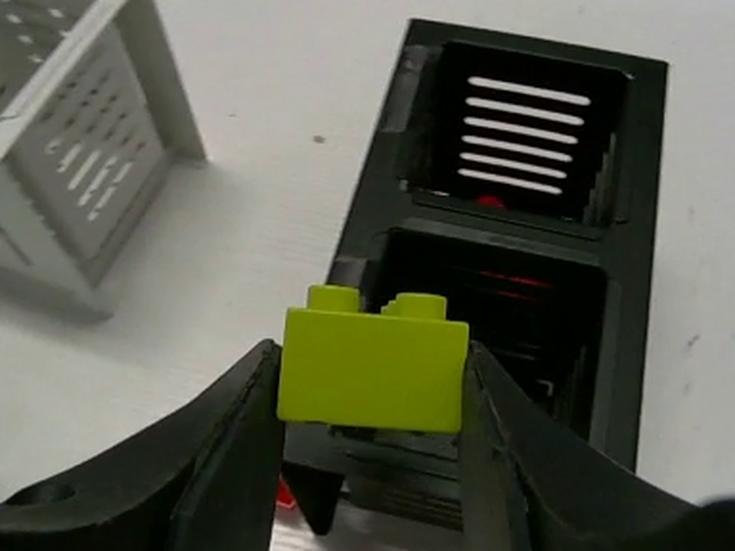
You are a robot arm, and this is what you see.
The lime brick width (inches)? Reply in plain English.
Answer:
Roughly 0.8 inches.
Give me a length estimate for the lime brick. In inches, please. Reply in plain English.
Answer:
It comes to about 1.2 inches.
